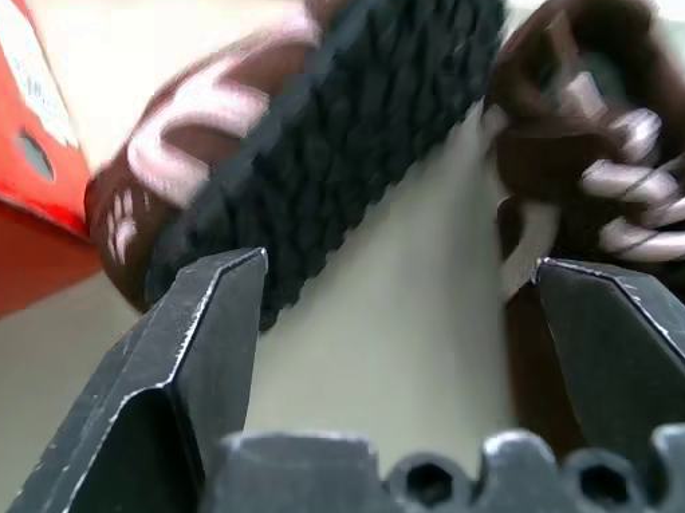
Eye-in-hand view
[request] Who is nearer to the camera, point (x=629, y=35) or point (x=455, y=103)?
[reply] point (x=629, y=35)
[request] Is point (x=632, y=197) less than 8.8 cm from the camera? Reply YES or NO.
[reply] NO
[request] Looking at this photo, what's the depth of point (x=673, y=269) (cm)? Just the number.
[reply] 12.8
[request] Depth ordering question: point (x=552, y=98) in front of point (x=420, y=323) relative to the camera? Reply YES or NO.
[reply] YES
